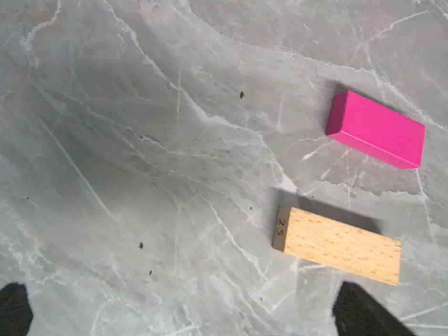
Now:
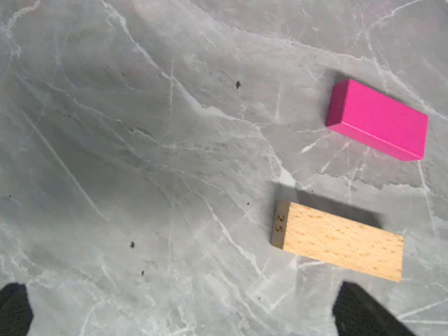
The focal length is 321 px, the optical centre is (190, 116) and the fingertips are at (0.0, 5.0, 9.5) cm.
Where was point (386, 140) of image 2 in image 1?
[384, 149]
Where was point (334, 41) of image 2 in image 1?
[334, 53]
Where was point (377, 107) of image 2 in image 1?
[375, 116]
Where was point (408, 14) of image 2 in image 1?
[406, 27]
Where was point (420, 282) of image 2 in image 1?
[418, 286]
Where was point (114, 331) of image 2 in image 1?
[123, 327]
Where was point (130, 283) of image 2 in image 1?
[139, 282]
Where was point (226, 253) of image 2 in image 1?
[229, 255]
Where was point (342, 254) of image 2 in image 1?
[341, 257]
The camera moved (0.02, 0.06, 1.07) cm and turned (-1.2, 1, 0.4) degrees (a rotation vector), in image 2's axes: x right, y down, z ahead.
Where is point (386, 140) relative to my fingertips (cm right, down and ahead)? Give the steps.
Same point in image 1: (384, 149)
Lens distortion: small, but non-square pixels can throw off triangulation
Depth ≈ 19.6 cm
Right of the camera = (x - centre x) * depth / focal length = (386 - 190) * 19.6 / 321 = 12.0 cm
Down from the camera = (y - centre y) * depth / focal length = (140 - 116) * 19.6 / 321 = 1.5 cm
Offset = (right, down, depth) - fingertips = (12.0, 1.5, 19.6) - (0.0, 5.0, 9.5) = (12.0, -3.5, 10.1) cm
Is that point where the fingertips would close? no
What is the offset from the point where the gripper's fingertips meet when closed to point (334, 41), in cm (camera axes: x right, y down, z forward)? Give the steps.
Same point in image 1: (334, 53)
Lens distortion: small
With the camera's turn undone = (334, 53) rotated by (1.2, -1, -0.4) degrees = (327, 46)
Shift in x = 327 - 334 = -7 px, too small to triangulate
Depth ≈ 21.9 cm
Right of the camera ≈ 9.8 cm
Down from the camera ≈ -4.8 cm
Offset = (right, down, depth) - fingertips = (9.8, -4.8, 21.9) - (0.0, 5.0, 9.5) = (9.8, -9.8, 12.4) cm
Is that point where the fingertips would close? no
